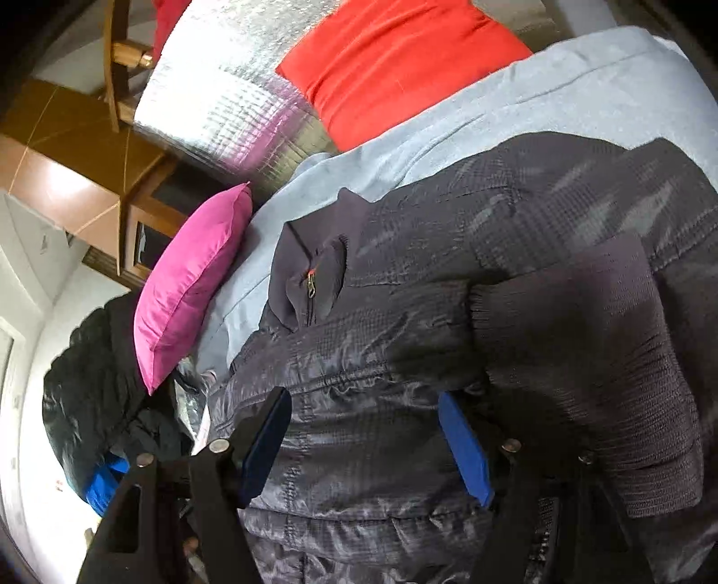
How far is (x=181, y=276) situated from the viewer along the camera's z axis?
0.34m

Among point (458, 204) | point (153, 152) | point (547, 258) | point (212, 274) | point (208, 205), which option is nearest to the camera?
point (547, 258)

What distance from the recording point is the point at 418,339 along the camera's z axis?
0.377 ft

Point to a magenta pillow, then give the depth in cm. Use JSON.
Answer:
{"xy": [193, 287], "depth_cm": 34.9}

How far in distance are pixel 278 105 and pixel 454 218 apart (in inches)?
25.46

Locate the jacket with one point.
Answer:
[403, 314]

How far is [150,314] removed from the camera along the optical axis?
36.9 centimetres

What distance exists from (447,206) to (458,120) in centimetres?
15.5

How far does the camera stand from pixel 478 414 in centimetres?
8.7

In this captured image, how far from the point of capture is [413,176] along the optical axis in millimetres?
231

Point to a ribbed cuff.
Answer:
[583, 359]

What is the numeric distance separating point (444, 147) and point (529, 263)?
0.18 meters

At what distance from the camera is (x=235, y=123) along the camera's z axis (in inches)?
21.03

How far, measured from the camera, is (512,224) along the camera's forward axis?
0.350 feet

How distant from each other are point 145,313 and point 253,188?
21.01 inches

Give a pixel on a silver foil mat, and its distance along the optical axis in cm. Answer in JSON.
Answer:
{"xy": [224, 99], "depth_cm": 46.3}

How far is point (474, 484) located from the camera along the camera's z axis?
0.07m

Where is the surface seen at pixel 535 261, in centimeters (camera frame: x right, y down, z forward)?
(7.0, -2.3, 9.5)

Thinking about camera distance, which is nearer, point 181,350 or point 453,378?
point 453,378

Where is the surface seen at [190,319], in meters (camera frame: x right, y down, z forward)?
(-0.290, 0.002, 0.402)

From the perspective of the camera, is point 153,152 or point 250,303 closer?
point 250,303

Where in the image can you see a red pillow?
(395, 63)
